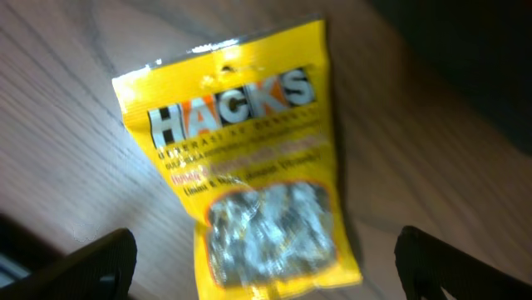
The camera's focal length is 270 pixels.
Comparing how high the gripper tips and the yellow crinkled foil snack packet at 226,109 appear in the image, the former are lower.
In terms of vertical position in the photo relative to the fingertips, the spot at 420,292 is further down.
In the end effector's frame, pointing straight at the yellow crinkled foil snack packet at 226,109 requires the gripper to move up.
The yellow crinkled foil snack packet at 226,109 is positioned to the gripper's left.
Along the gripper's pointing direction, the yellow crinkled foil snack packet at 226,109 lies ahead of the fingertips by 6 centimetres.
